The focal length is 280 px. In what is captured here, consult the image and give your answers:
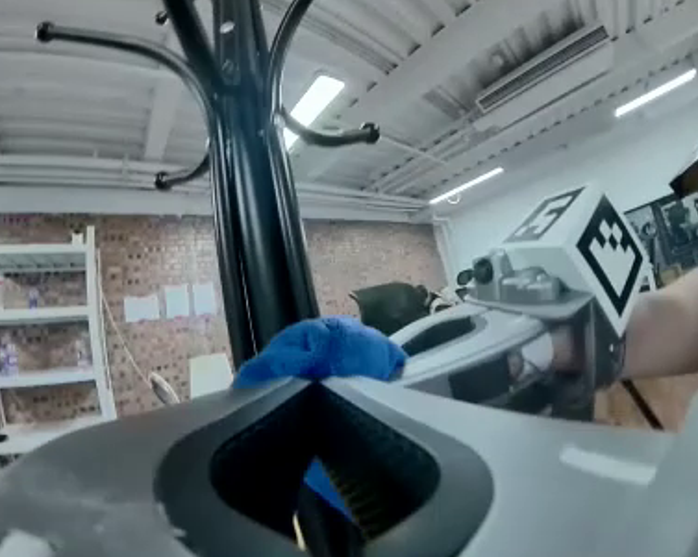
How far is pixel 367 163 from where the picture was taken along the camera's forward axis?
11.690ft

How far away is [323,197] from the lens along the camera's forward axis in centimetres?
342.0

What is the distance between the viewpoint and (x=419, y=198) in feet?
15.301

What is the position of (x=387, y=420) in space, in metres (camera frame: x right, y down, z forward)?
(0.012, 0.043, 0.082)

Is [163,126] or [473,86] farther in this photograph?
[473,86]

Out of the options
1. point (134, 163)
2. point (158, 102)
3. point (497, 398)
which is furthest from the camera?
point (134, 163)

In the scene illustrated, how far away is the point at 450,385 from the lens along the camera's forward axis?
132 millimetres

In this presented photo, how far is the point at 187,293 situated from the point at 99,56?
6.896ft

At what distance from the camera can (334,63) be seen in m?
1.782

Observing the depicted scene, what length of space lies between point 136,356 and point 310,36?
2.912 metres

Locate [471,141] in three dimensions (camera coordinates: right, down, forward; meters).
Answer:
(1.535, -1.622, 3.063)

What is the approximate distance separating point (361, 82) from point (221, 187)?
2518mm

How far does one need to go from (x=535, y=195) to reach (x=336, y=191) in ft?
10.414

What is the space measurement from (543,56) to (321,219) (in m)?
3.111

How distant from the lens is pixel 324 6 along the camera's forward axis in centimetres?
125.9

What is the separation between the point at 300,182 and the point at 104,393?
2.696m

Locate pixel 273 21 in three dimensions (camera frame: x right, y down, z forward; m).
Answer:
(-0.438, -1.615, 1.271)

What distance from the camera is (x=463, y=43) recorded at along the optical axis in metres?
1.562

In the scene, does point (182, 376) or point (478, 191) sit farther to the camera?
point (478, 191)

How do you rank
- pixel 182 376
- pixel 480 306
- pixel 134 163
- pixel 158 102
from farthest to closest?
pixel 182 376 > pixel 134 163 > pixel 158 102 > pixel 480 306

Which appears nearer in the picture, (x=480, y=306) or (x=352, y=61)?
(x=480, y=306)

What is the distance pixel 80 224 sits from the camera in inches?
70.62

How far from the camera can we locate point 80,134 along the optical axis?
1.560 m
